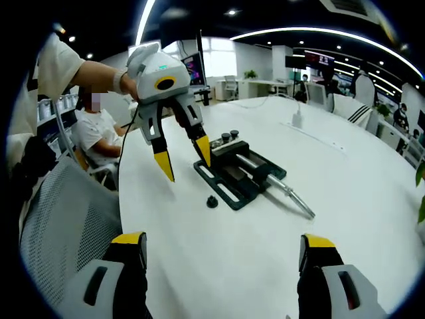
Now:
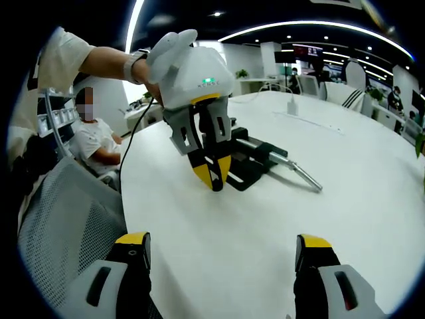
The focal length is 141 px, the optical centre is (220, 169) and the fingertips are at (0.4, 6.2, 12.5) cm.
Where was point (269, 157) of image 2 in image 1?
[267, 180]
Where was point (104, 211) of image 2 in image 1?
[102, 212]
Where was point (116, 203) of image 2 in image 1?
[113, 205]
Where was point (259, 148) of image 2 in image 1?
[258, 169]
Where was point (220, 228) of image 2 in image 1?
[212, 244]
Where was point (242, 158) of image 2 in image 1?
[240, 177]
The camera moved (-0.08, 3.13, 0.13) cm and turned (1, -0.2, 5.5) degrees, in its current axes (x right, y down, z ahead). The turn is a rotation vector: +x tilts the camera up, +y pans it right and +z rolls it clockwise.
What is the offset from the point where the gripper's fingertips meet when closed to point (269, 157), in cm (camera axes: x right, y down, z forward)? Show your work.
Match in image 1: (267, 180)
Lens distortion: small
Corrected for the turn = (267, 180) rotated by (-1, 0.2, -5.5) degrees = (269, 178)
Disparity in y = 178 - 157 = 21 px
Pixels from centre = 178 - 169 = 9 px
Depth = (focal length * move down - pixels from centre * move ahead) / disparity = (141 * 3.13 - 9 * 0.13) / 21 = (441.33 - 1.17) / 21 = 440.16 / 21 = 21.0 cm
Right of the camera: about 7.8 cm
Down from the camera: about -1.8 cm
Offset = (right, down, depth) - fingertips = (7.8, -1.8, 21.0) - (0.4, 6.2, 12.5) = (7.4, -8.0, 8.5) cm
Would the fingertips close on that exact spot? no
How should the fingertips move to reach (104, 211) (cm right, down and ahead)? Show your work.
Match in image 1: (102, 212)
Lens distortion: too large to triangulate
Depth by eye: about 19.9 cm
Right of the camera: about -22.7 cm
Down from the camera: about 8.2 cm
Offset = (right, down, depth) - fingertips = (-22.7, 8.2, 19.9) - (0.4, 6.2, 12.5) = (-23.1, 2.0, 7.4) cm
Would the fingertips close on that exact spot? no
